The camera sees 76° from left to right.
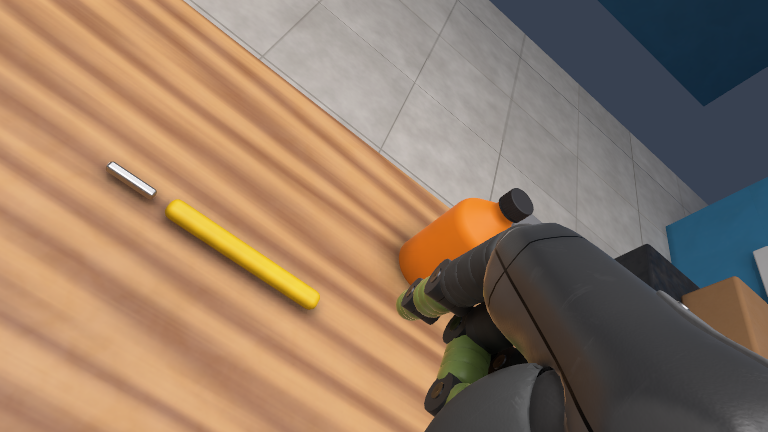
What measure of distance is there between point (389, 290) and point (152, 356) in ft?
0.908

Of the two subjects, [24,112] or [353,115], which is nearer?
[24,112]

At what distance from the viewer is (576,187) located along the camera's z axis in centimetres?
298.7

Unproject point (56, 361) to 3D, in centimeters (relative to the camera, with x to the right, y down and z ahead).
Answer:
(-25.1, 11.2, 37.8)

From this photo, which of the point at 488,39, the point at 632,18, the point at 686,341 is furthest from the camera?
the point at 632,18

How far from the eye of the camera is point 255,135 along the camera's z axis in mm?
602

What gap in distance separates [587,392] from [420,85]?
2555mm

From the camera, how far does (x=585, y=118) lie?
362.7 centimetres

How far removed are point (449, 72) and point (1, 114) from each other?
2.546 meters

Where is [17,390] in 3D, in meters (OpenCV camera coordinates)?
(-0.265, 0.126, 0.357)

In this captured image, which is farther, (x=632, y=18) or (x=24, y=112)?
(x=632, y=18)

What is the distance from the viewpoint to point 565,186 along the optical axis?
291.0 cm

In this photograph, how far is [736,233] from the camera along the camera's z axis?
2.972 metres

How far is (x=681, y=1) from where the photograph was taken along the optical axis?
5409 millimetres

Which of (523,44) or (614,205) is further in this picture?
(523,44)

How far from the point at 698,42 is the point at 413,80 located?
4815 mm

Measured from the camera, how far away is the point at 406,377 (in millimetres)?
555

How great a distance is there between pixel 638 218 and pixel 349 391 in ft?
10.777

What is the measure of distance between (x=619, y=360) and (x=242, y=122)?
57.7cm

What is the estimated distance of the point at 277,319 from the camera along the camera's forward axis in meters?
0.500

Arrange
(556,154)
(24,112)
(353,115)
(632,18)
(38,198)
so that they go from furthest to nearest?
1. (632,18)
2. (556,154)
3. (353,115)
4. (24,112)
5. (38,198)

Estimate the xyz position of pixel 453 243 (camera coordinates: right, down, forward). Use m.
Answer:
(0.079, 0.031, 0.558)

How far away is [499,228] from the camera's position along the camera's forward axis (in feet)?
1.783
